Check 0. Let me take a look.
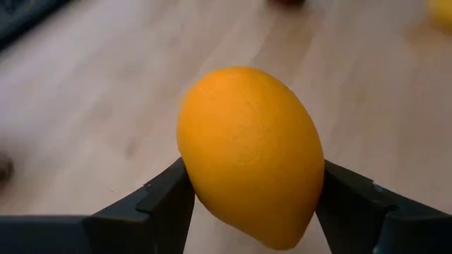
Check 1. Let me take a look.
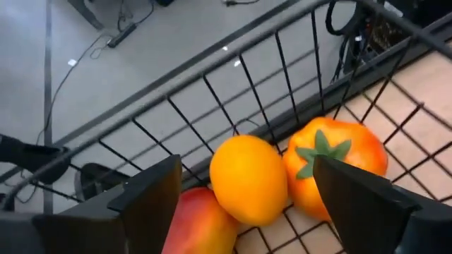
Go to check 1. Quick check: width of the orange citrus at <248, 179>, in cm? 5.6
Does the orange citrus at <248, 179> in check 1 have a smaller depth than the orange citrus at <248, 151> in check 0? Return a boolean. False
